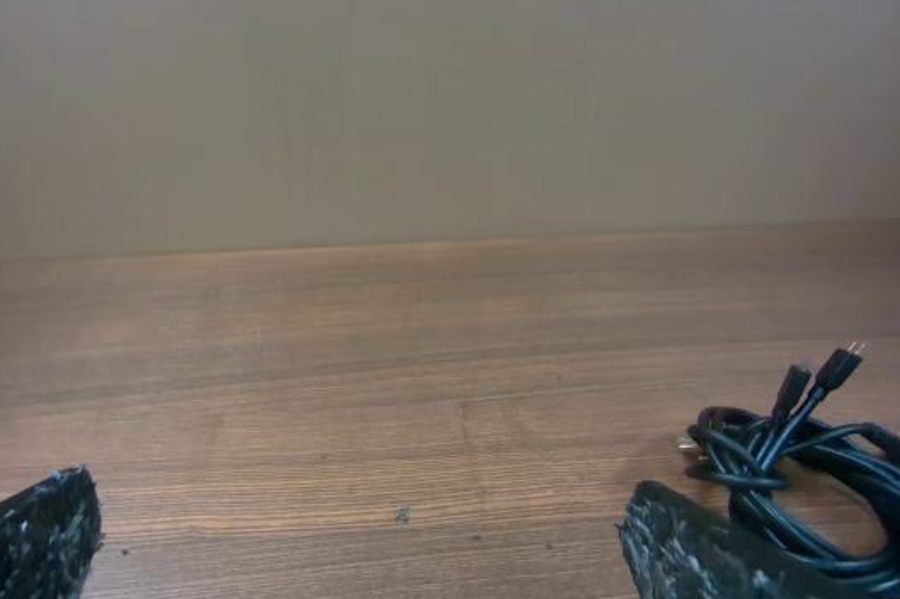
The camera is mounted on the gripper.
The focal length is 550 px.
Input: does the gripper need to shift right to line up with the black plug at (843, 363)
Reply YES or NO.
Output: YES
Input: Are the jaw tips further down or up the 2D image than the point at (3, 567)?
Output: up
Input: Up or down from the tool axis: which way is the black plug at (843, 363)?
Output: down
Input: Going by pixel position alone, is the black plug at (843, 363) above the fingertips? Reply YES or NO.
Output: YES
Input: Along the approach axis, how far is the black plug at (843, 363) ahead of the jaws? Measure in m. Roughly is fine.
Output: 0.17 meters
